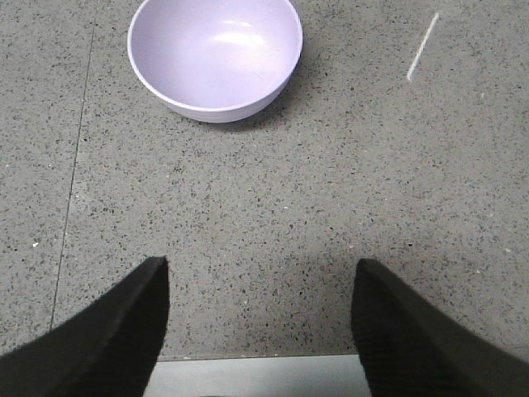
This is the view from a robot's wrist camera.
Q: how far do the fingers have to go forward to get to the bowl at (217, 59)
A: Approximately 10.9 in
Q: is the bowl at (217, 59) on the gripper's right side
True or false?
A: False
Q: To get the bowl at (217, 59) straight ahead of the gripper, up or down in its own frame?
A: Up
